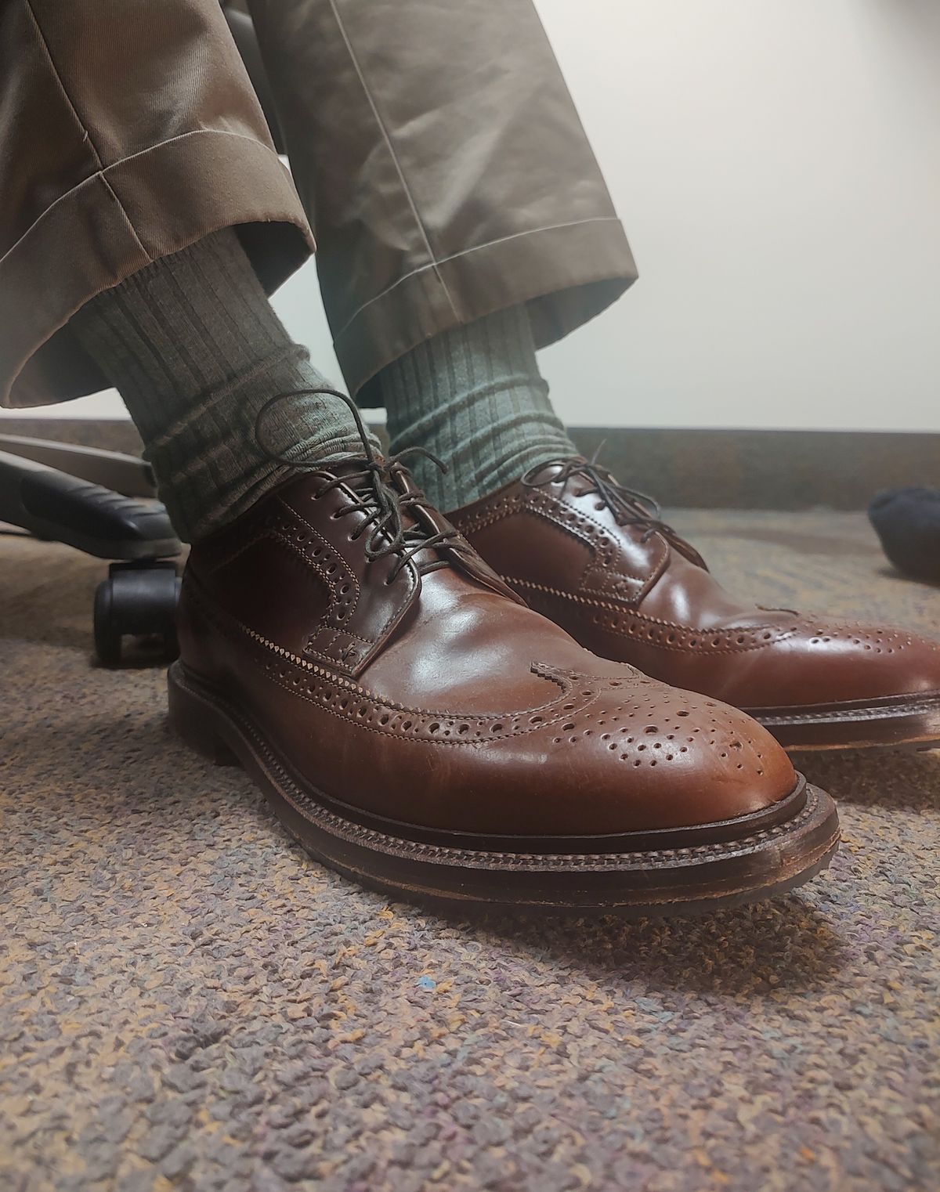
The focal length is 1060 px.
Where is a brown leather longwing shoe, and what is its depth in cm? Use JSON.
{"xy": [465, 719], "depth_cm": 39.7}
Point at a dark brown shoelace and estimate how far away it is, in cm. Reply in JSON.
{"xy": [374, 491], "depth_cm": 47.2}
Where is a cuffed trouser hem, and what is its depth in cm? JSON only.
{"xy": [487, 287], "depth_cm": 58.8}
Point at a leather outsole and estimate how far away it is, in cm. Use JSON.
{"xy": [522, 862], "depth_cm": 37.1}
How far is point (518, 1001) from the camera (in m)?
0.349
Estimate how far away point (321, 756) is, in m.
0.425
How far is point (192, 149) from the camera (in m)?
0.418
